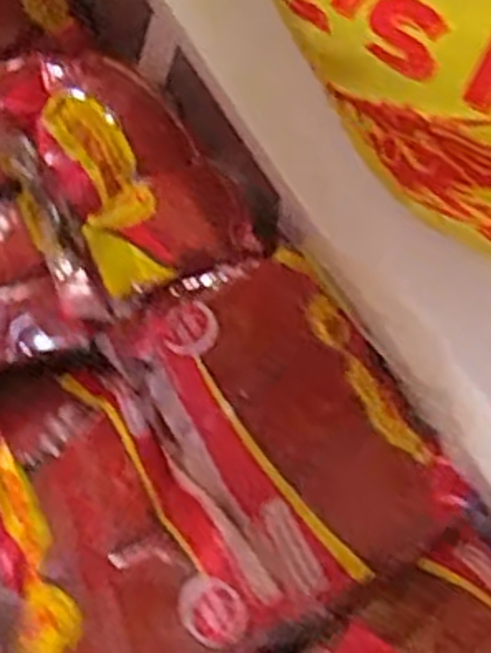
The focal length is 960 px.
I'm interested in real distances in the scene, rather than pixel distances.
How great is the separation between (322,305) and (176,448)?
85 mm

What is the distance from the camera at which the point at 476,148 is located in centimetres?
29.6

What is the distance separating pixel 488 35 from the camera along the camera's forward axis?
0.752 feet

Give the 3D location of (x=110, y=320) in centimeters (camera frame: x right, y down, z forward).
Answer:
(-5.3, -0.3, 37.3)

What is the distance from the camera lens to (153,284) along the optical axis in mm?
377

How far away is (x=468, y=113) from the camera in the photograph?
0.881 ft

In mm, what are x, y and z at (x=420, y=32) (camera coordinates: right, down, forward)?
(44, -74, 241)

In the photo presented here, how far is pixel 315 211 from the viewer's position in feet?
1.38

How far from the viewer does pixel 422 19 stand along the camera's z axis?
0.774 feet

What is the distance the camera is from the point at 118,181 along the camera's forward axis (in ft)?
1.29

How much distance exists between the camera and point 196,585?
1.146ft

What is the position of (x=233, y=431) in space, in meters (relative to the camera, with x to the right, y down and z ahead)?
(-0.006, 0.040, 0.372)

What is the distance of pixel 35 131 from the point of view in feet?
1.32
